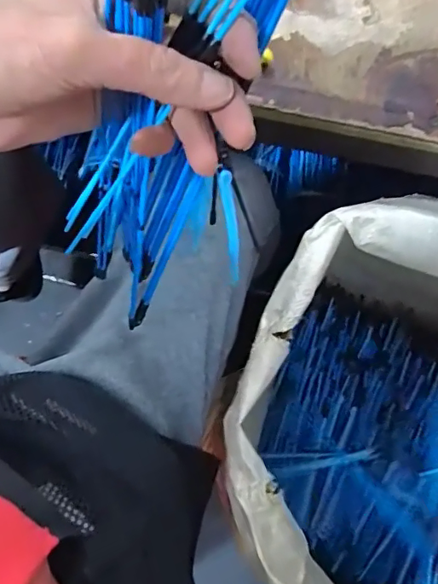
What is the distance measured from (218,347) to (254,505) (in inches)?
5.44

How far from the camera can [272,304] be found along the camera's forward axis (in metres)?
0.375

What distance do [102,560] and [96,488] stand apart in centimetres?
4.1

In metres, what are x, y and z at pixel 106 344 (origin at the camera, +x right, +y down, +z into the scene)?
(-0.092, 0.043, 0.427)

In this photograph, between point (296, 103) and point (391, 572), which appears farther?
point (391, 572)

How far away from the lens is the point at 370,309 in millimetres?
657

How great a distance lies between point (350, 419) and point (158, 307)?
0.999 feet

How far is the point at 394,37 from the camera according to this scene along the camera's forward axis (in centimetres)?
37.3

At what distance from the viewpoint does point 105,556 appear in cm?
30.3

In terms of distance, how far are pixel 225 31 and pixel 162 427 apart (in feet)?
1.030

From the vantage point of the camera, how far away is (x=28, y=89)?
0.198 meters

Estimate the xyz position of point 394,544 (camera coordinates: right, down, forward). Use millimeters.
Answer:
(195, 280, 572)

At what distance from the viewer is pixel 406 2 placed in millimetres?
380

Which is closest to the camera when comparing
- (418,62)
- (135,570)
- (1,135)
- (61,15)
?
(61,15)

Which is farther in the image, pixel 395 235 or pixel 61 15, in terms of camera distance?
pixel 395 235

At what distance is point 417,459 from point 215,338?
309 millimetres

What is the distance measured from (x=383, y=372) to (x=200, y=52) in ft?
1.592

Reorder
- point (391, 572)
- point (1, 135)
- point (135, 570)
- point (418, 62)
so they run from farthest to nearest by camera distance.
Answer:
point (391, 572) → point (418, 62) → point (135, 570) → point (1, 135)

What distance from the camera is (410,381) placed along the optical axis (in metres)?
0.604

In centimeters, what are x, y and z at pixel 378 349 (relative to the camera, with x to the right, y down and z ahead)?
(19.2, 6.9, 61.3)

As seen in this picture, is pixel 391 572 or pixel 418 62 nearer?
pixel 418 62

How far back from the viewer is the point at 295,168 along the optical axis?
0.965 m

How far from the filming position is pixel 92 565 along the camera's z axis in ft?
0.963
